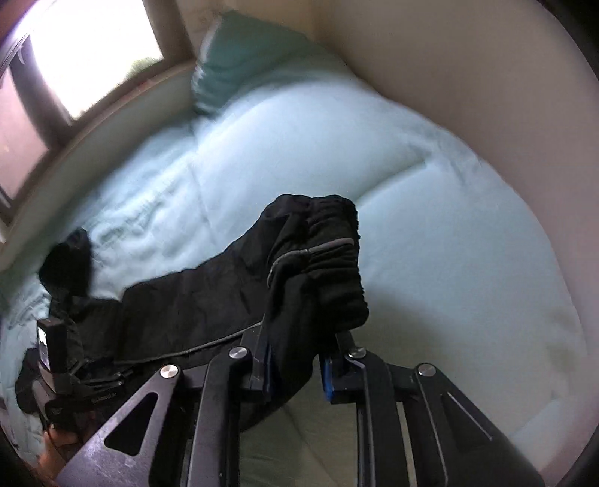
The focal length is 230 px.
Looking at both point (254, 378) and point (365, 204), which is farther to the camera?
point (365, 204)

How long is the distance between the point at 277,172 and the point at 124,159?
2.129ft

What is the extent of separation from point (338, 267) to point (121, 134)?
0.90 meters

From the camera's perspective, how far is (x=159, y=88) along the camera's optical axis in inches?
20.14

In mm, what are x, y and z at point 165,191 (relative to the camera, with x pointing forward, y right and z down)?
(419, -294, -125)

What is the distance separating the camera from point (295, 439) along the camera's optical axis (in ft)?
0.60

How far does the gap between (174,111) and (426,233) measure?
0.83 meters

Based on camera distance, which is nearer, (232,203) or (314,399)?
(314,399)

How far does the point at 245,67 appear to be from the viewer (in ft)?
1.40

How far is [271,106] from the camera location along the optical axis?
32.5 cm

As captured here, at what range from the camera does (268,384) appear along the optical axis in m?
0.07

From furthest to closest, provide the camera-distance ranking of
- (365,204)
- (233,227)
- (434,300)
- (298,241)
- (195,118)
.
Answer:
(195,118)
(233,227)
(365,204)
(434,300)
(298,241)

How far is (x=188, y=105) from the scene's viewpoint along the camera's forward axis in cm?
59.7

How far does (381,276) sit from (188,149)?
0.48 metres

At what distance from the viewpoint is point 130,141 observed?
1.880 feet

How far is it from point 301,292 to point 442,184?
0.20 metres

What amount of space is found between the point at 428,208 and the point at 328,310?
167 mm

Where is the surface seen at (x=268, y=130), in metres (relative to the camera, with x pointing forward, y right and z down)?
(0.306, -0.050, -0.176)

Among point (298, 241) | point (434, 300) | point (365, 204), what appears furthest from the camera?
point (365, 204)

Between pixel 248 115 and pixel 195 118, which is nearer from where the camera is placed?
pixel 248 115

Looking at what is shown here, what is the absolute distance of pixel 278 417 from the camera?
0.650 feet

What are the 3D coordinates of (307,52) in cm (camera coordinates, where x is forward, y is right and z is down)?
(38.3, 1.2, -45.3)

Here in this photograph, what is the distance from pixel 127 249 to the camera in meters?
0.40
